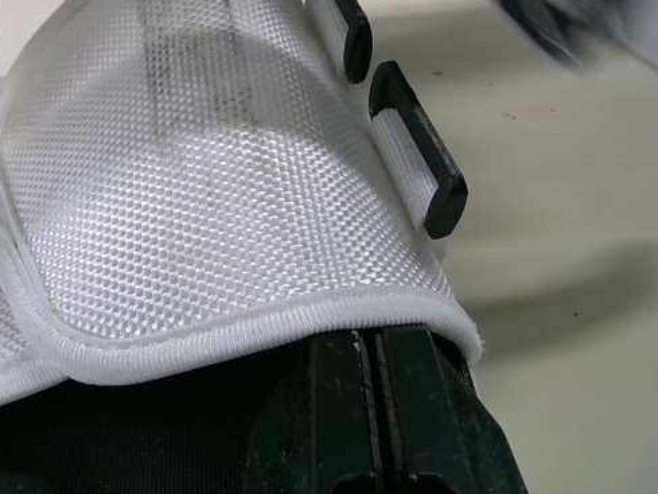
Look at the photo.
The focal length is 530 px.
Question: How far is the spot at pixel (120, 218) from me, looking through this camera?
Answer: Roughly 9.1 cm

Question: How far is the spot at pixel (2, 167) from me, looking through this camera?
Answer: Roughly 11.0 cm

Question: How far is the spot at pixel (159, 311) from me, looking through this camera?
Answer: Roughly 7.9 cm

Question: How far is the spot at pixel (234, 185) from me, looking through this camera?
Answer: Roughly 8.9 cm

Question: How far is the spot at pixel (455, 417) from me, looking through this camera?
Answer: Roughly 6.1 cm

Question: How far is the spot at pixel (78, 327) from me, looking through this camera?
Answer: Roughly 8.4 cm

